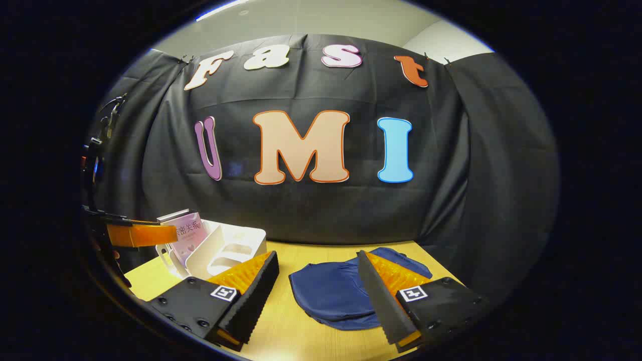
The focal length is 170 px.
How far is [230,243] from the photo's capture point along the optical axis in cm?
35.5

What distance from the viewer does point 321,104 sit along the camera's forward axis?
22.19 inches

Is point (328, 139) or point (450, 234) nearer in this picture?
point (328, 139)

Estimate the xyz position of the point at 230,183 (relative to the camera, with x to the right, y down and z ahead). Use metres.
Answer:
(-0.382, -0.010, 0.600)

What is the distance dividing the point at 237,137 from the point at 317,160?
0.346 metres

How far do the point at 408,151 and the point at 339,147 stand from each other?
312mm

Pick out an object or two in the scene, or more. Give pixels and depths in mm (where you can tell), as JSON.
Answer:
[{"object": "dark blue schoolbag", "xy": [331, 293]}, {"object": "pink book", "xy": [186, 233]}, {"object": "white bookshelf rack", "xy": [228, 250], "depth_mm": 339}]

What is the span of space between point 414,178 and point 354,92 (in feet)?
1.637

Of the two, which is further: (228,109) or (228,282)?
(228,109)

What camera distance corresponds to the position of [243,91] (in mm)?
533

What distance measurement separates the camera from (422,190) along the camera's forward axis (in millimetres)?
643

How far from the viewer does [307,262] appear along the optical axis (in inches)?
21.15

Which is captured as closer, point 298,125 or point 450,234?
point 298,125

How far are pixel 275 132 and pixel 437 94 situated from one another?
877mm

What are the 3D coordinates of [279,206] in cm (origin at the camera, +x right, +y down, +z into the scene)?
(-17.3, 9.8, 62.7)

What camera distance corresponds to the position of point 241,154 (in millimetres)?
577

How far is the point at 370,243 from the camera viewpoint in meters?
0.678

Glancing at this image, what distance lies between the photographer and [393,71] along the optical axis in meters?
0.554
